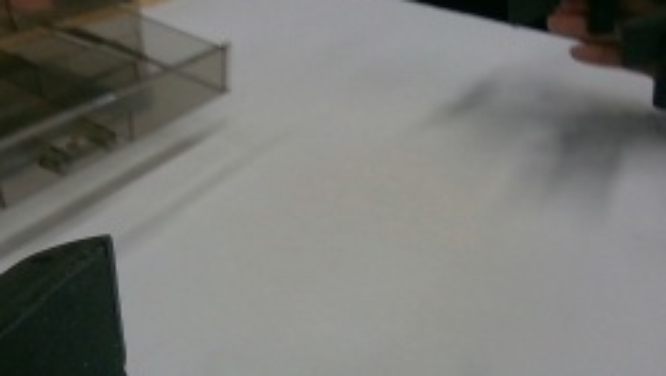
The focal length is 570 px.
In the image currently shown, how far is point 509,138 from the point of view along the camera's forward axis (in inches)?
15.76

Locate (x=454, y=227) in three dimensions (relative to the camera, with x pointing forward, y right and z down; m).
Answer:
(0.309, 0.066, 0.022)

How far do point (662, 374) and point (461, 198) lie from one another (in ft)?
0.46

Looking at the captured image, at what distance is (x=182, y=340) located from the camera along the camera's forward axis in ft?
0.76

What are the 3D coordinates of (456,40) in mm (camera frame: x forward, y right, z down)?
(558, 119, -140)

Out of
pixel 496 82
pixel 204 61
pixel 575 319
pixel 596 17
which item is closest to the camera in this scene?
pixel 575 319

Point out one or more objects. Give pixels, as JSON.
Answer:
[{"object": "drawer", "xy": [14, 119]}]

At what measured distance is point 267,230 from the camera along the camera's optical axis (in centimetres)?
29.5

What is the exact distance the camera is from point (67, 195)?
307 mm

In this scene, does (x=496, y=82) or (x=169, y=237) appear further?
(x=496, y=82)

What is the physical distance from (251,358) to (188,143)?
0.17m

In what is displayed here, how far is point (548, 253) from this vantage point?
0.971ft

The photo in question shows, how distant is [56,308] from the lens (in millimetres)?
71

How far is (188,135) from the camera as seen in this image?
36.9 cm

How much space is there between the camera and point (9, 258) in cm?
26.4

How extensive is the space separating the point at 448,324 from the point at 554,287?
0.207ft

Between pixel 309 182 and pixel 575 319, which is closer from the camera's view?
pixel 575 319

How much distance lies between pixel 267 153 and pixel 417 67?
19.6 centimetres
